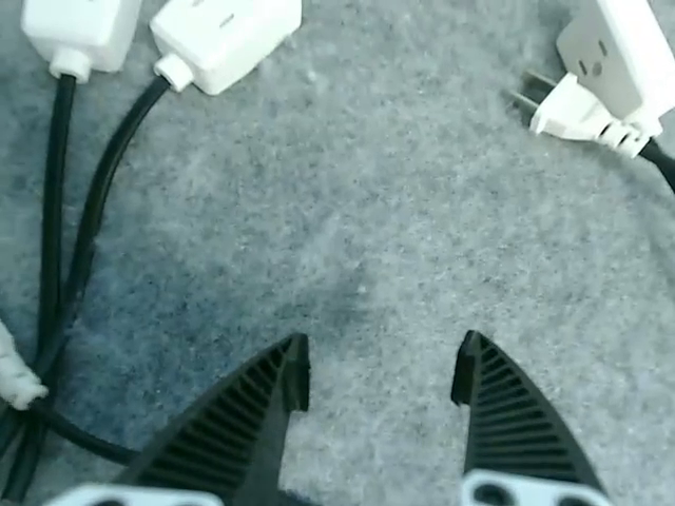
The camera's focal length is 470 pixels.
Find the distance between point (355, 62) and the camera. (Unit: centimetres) 18.9 cm
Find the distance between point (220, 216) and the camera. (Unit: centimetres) 16.6 cm
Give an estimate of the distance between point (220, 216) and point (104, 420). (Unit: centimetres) 7.3 cm
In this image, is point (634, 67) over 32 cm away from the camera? No
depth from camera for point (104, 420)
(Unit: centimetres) 14.6 cm
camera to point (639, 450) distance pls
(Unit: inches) 6.6 in
